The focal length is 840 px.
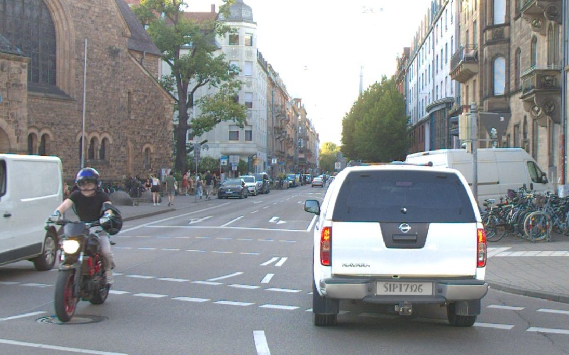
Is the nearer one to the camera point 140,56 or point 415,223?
point 415,223

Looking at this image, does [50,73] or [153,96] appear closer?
[50,73]

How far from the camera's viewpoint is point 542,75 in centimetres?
3325

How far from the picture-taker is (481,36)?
5097 cm

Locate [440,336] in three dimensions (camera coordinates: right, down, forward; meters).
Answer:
(1.64, 1.61, 8.75)

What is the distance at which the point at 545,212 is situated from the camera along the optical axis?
67.6 ft

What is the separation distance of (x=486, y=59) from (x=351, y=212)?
39.0 m

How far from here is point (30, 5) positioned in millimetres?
52208

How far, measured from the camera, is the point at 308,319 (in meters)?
9.73

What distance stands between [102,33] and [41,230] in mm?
43612

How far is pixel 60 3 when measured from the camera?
53446 millimetres

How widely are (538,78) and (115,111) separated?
32.5 m

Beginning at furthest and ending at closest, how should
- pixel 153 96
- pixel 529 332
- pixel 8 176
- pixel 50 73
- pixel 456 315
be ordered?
pixel 153 96 > pixel 50 73 > pixel 8 176 > pixel 456 315 > pixel 529 332

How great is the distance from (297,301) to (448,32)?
60.8m

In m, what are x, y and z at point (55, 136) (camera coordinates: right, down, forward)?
(-13.86, -2.37, 52.71)

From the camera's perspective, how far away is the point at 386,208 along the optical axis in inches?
327

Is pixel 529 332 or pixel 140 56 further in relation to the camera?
pixel 140 56

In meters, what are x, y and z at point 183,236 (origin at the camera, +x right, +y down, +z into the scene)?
(-2.84, 1.61, 24.16)

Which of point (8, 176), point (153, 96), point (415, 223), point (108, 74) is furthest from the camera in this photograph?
point (153, 96)

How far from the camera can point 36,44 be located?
172ft

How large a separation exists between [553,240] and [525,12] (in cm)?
1859

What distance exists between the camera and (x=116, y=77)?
57624 mm

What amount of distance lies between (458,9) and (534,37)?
81.7 ft
